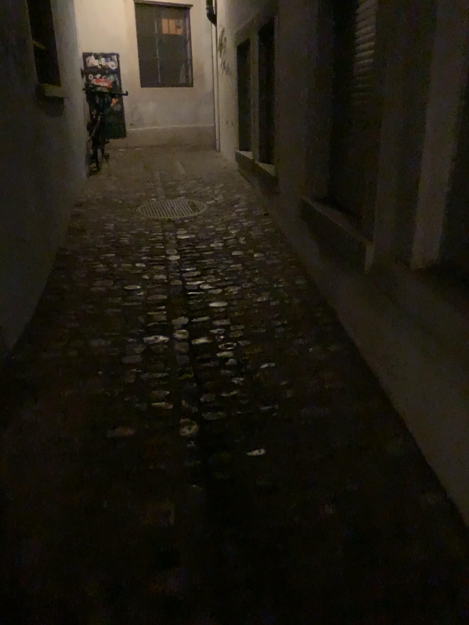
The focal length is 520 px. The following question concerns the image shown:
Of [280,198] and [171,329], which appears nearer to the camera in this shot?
[171,329]

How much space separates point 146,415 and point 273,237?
7.45 ft

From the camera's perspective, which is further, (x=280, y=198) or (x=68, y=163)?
(x=68, y=163)

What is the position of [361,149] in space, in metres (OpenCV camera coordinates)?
(0.56, -0.69, 2.27)

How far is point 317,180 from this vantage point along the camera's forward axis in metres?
3.12

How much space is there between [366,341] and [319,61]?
1.64 meters

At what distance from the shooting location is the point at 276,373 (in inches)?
90.1

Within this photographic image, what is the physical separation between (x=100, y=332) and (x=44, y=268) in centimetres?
72

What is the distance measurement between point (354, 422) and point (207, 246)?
2.23 m

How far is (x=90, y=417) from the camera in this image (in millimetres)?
2031

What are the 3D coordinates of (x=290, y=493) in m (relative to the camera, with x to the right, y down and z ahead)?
(0.19, 0.61, 1.67)

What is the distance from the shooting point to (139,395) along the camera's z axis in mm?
2178

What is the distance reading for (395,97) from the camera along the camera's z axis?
5.73 feet

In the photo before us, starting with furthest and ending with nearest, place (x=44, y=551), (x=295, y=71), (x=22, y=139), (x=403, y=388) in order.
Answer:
(x=295, y=71) → (x=22, y=139) → (x=403, y=388) → (x=44, y=551)

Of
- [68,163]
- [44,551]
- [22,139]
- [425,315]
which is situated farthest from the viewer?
[68,163]

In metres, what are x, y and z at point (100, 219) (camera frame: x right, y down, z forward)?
(-1.18, -0.76, 4.57)

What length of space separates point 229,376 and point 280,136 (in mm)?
2175

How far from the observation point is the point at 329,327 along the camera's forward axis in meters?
2.63

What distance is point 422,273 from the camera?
161 cm

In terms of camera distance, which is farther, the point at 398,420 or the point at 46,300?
the point at 46,300

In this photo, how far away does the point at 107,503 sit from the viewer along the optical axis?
1.64m

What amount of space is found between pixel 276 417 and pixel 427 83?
1286 millimetres

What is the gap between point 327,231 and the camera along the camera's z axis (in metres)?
2.79
